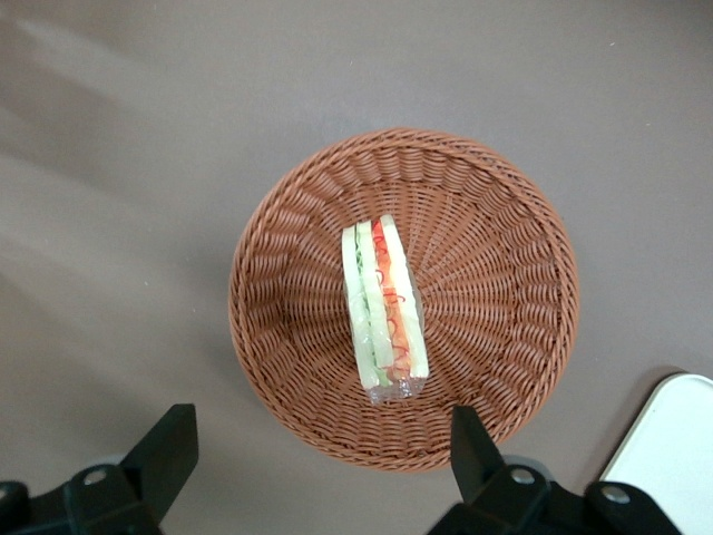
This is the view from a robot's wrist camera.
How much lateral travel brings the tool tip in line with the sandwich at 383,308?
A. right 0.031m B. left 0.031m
A
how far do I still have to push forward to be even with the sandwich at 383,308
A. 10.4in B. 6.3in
B
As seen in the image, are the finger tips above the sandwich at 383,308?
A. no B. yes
A
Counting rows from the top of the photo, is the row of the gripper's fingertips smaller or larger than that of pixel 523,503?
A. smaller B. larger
A
